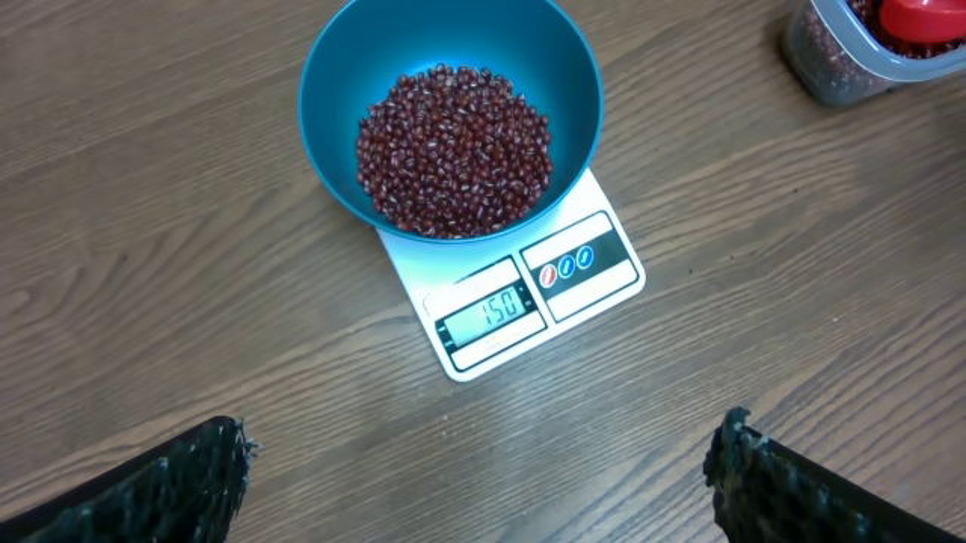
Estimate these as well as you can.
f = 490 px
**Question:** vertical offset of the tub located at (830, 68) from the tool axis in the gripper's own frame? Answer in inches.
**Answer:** The up/down offset of the tub located at (830, 68) from the tool axis, in the gripper's own frame, is 2.0 in up.

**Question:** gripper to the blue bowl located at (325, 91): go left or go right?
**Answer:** Hmm, left.

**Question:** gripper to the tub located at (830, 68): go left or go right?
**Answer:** Hmm, right.

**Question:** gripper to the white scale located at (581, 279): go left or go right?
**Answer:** Hmm, right.

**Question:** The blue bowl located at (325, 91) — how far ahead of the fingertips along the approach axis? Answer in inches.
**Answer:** Close to 9.3 in.

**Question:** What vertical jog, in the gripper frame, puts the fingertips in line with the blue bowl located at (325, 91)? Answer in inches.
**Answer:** The up/down offset of the blue bowl located at (325, 91) from the tool axis, in the gripper's frame, is 1.6 in up.

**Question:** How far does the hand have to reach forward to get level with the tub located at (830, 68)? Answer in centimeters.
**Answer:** The tub located at (830, 68): 30.6 cm.

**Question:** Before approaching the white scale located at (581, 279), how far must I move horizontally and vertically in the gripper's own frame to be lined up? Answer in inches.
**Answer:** The gripper should go 2.6 in to the right and 3.2 in down.

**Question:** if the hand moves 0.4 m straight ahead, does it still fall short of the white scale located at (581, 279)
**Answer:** nope

